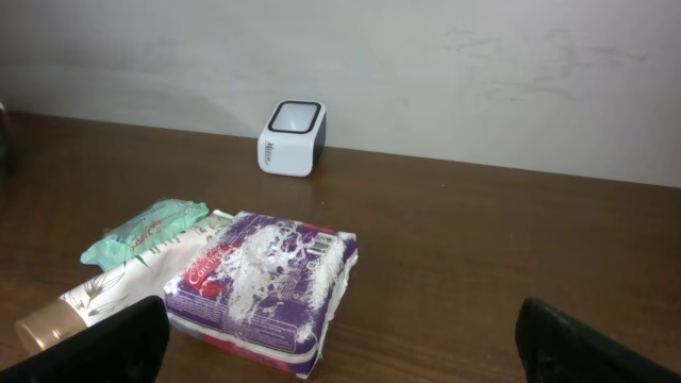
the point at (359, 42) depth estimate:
552 mm
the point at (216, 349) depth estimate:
277 mm
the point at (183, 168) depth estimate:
570 mm
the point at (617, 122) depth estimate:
510 mm
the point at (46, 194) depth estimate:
490 mm
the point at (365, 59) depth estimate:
563 mm
